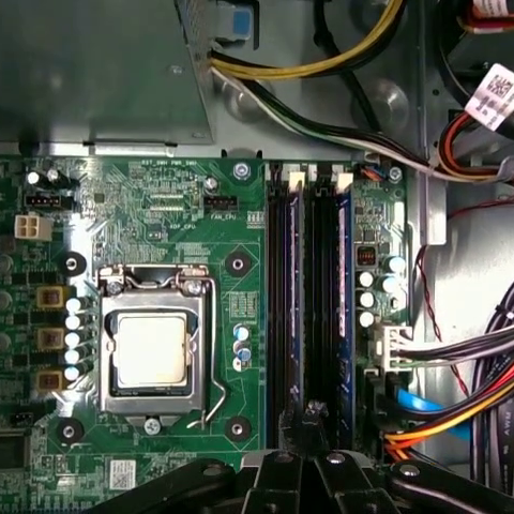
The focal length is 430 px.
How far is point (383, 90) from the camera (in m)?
0.215
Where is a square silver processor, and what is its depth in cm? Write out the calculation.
Position in the image: (149, 337)
Endpoints: (150, 313), (150, 387)
Size in the image = 387 - 313 = 74 px
Actual size ≈ 3.3 cm
Depth = focal length * actual size / size in the image = 430 * 3.3 / 74 = 19.2 cm
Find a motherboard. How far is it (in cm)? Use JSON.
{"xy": [141, 315], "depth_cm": 18.8}
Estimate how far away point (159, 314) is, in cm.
18.8
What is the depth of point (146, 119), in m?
0.175
